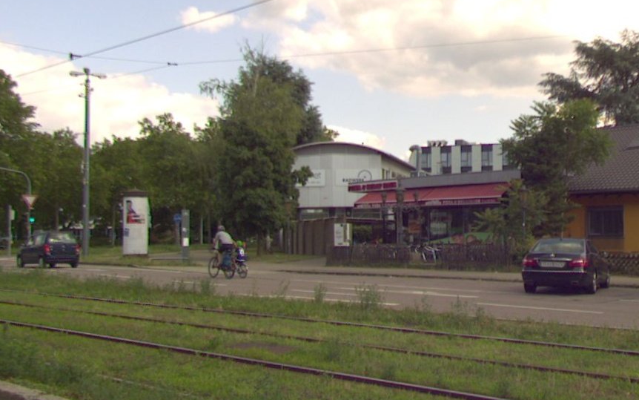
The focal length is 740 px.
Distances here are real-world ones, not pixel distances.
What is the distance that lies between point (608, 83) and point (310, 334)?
54.8 meters

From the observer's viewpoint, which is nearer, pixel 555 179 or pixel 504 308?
pixel 504 308

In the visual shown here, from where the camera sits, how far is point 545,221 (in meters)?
29.5

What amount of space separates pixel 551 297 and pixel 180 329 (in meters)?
9.70

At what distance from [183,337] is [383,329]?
289 cm

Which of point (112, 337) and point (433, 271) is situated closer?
point (112, 337)

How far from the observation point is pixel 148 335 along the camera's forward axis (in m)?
11.5

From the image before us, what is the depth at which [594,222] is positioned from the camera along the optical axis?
108 feet

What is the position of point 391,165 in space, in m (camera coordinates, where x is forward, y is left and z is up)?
(72.88, -7.16, 3.27)

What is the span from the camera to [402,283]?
24472 millimetres

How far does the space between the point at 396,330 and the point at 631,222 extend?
24.5 meters

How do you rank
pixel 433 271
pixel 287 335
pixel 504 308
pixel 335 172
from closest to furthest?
1. pixel 287 335
2. pixel 504 308
3. pixel 433 271
4. pixel 335 172

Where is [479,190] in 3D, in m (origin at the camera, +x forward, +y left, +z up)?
(33.17, -7.33, 0.45)

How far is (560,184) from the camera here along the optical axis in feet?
101

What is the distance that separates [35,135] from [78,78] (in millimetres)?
37502

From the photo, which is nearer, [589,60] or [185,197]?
[589,60]

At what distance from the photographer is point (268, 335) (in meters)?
10.9

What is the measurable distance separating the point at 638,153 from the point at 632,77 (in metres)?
24.8

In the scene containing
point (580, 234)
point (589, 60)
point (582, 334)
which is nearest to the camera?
point (582, 334)

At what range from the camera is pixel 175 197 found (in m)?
71.9

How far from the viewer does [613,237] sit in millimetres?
32280

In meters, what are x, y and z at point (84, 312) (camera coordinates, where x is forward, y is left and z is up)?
(15.72, 4.55, -2.16)

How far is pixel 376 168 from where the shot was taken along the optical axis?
224 ft
